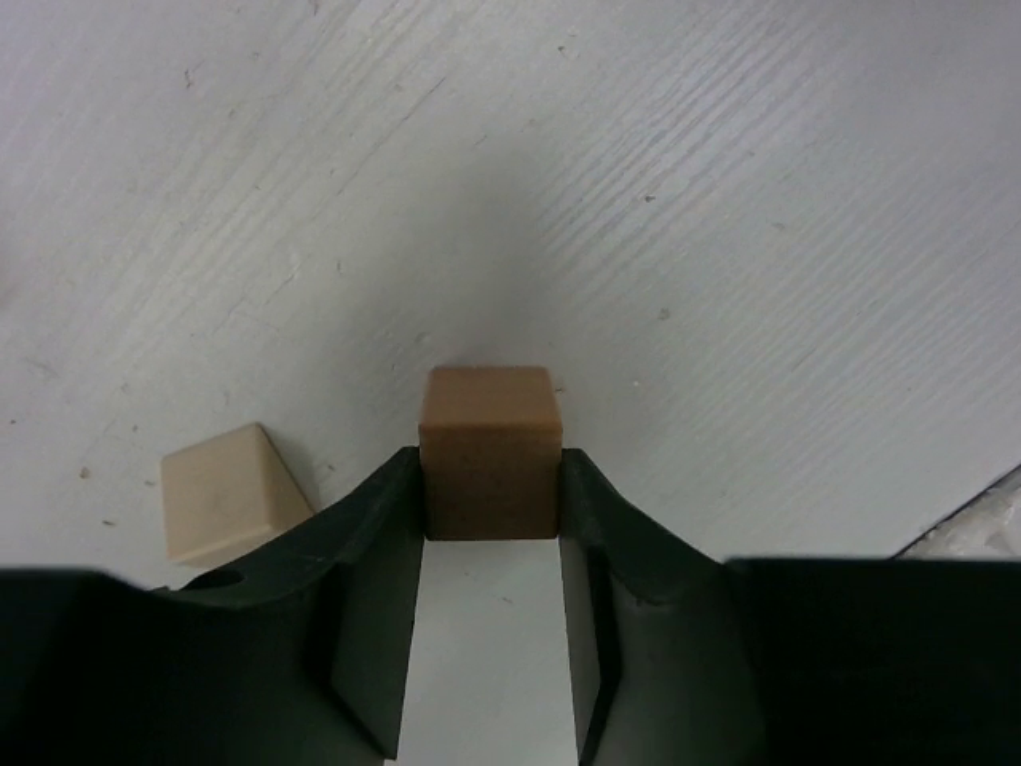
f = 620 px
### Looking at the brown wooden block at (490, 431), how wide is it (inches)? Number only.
1.2

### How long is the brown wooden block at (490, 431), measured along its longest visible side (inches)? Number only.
1.7

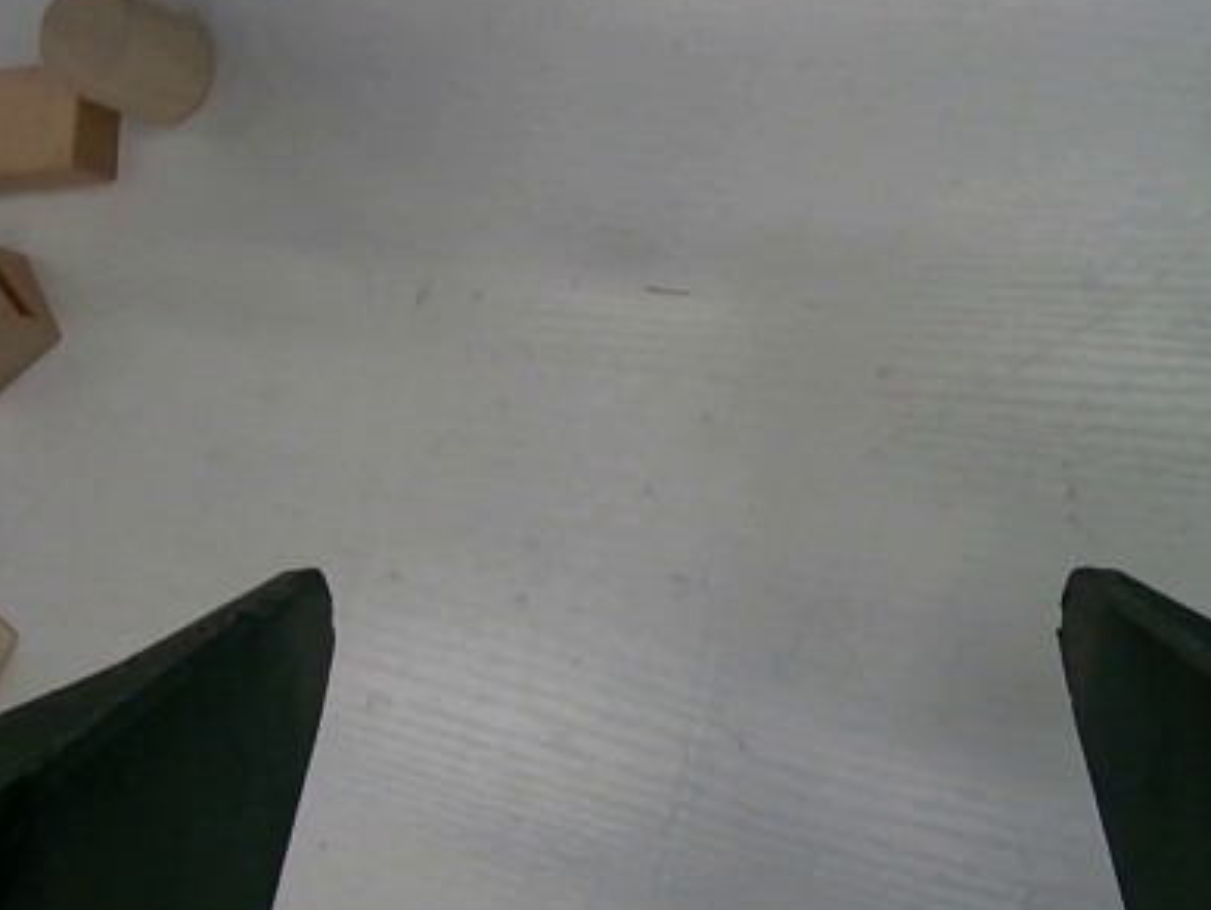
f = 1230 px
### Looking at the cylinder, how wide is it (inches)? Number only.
1.1

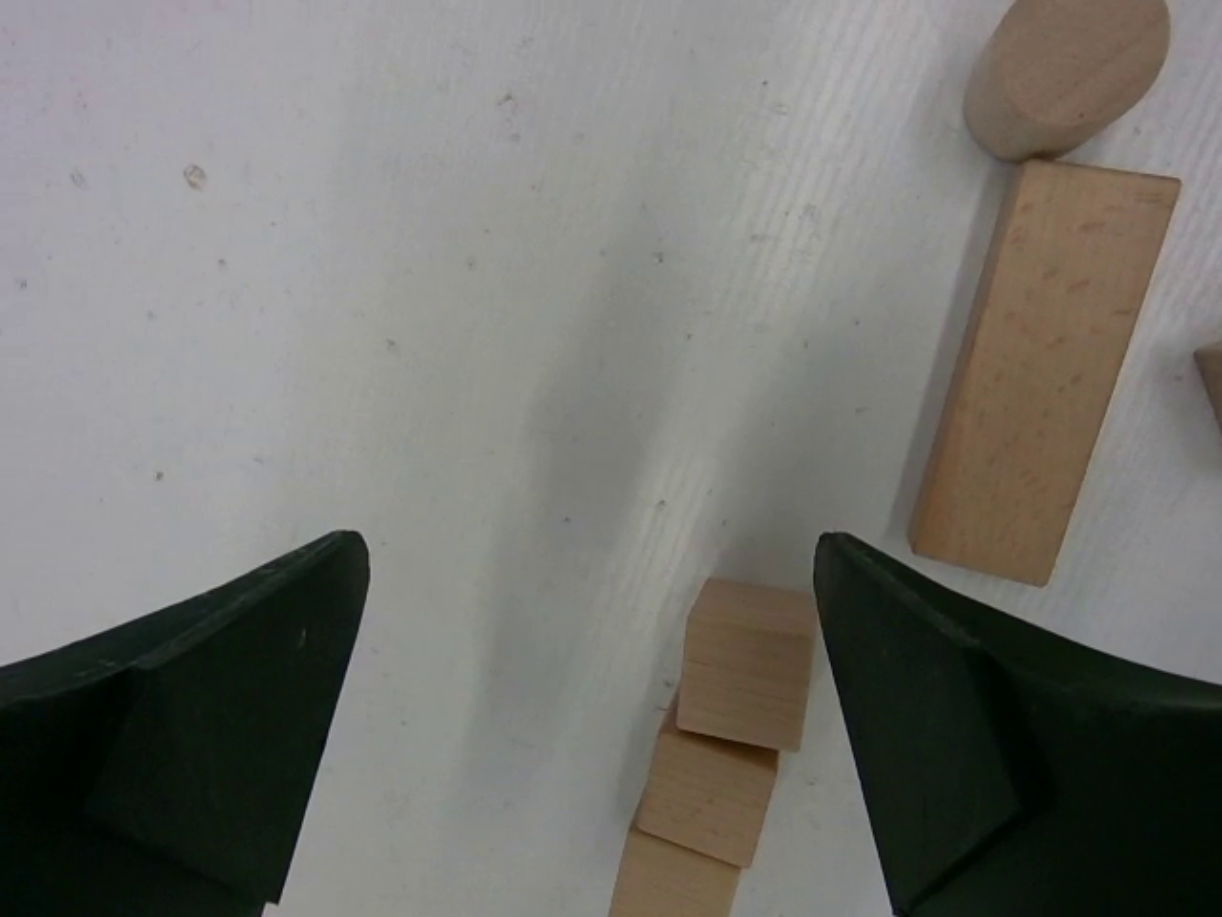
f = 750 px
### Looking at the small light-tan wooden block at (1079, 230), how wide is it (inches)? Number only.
1.3

